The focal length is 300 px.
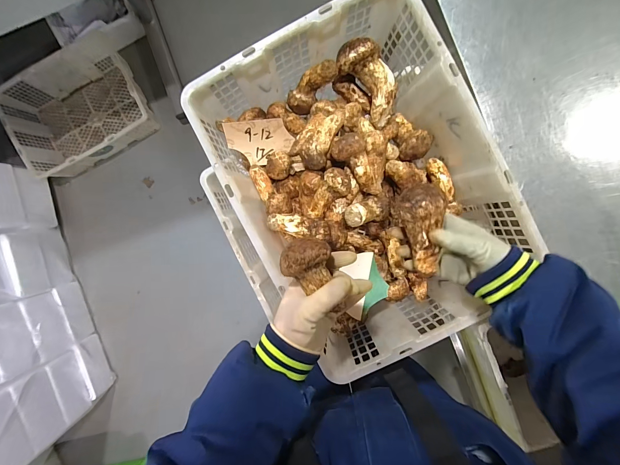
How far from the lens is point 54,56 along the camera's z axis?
101.7 centimetres

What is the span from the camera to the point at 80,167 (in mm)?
1172

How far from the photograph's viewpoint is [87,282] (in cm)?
123.1

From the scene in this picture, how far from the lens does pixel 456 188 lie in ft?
1.667

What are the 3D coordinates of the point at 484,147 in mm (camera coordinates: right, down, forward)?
(237, -116, 412)

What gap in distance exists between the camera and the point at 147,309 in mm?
1251

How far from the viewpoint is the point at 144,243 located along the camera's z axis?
1.219 metres

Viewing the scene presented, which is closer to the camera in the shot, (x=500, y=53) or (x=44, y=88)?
(x=500, y=53)

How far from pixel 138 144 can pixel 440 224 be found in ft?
3.974

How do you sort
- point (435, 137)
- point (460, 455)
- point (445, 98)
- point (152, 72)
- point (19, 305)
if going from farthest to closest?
point (152, 72) > point (19, 305) > point (435, 137) > point (445, 98) > point (460, 455)

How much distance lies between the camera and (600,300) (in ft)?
0.990

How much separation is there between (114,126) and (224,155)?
1055mm

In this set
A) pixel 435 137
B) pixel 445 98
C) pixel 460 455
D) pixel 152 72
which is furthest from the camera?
pixel 152 72

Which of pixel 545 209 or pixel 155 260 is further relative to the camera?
pixel 155 260

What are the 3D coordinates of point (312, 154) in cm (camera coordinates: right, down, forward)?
(0.2, -12.2, 45.9)

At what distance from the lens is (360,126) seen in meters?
0.505

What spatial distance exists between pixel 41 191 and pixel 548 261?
1.556m

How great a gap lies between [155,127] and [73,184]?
0.434 meters

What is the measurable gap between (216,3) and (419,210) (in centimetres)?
145.7

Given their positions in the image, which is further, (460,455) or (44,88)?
(44,88)

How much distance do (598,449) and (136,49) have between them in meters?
1.597

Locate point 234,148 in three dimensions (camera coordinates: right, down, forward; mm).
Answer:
(-132, -145, 498)

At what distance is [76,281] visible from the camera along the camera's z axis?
1.225 m
